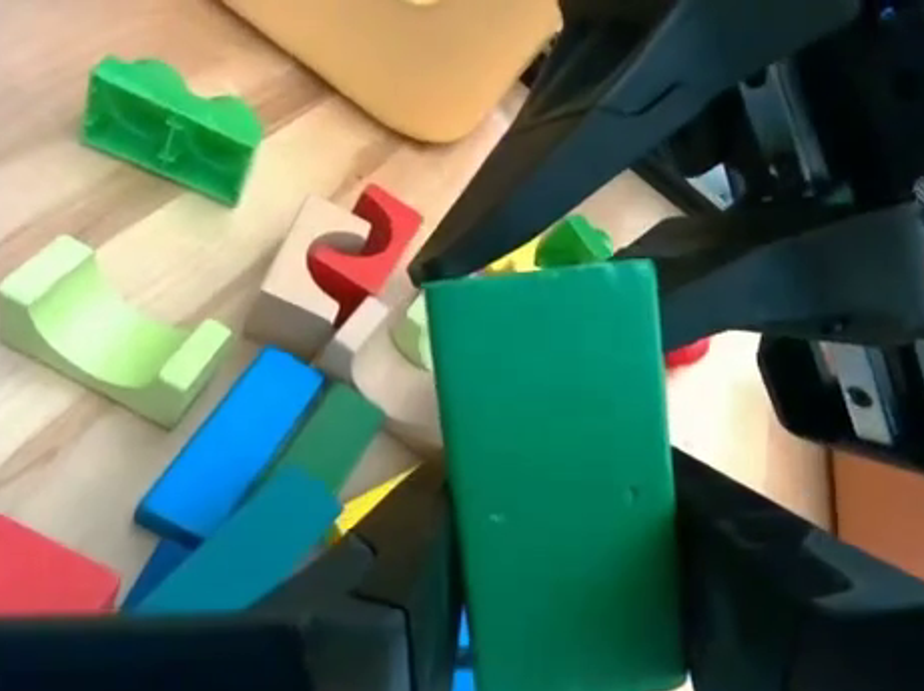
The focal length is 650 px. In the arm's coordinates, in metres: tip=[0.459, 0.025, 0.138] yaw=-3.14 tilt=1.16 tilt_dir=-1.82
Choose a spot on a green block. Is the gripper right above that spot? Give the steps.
Green block: at (546, 337)
Going straight down, the gripper lands at: (303, 685)
Gap right in the picture ≈ -0.020 m, ignoring height (the point only appears right of the landing spot because of the viewpoint)
Gap up in the picture ≈ -0.002 m
Picture right, in the arm's axes = (cos(yaw), sin(yaw)) = (cos(-3.14), sin(-3.14)) = (-1.000, -0.002)
Picture up, in the arm's axes = (-sin(yaw), cos(yaw)) = (0.002, -1.000)
Move = gap right * picture right + gap up * picture up = -0.020 * (-1.000, -0.002) + (-0.002) * (0.002, -1.000) = (0.020, 0.002) m
Target = tip + move = (0.459, 0.025) + (0.020, 0.002) = (0.479, 0.027) m
Distance to move = sqrt(0.020^2 + 0.002^2) = 0.02010 m
Lined up (within 0.02 m)? 0.02010 >= 0.02, so no
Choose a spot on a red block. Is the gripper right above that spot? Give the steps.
Red block: at (11, 573)
Going straight down, the gripper lands at: (303, 685)
Gap right in the picture ≈ -0.078 m
Gap up in the picture ≈ -0.005 m, ignoring height (the point only appears above the landing spot because of the viewpoint)
Picture right, in the arm's axes = (cos(yaw), sin(yaw)) = (cos(-3.14), sin(-3.14)) = (-1.000, -0.002)
Picture up, in the arm's axes = (-sin(yaw), cos(yaw)) = (0.002, -1.000)
Move = gap right * picture right + gap up * picture up = -0.078 * (-1.000, -0.002) + (-0.005) * (0.002, -1.000) = (0.078, 0.005) m
Target = tip + move = (0.459, 0.025) + (0.078, 0.005) = (0.537, 0.030) m
Distance to move = sqrt(0.078^2 + 0.005^2) = 0.078 m
Lined up (within 0.02 m)? 0.078 >= 0.02, so no
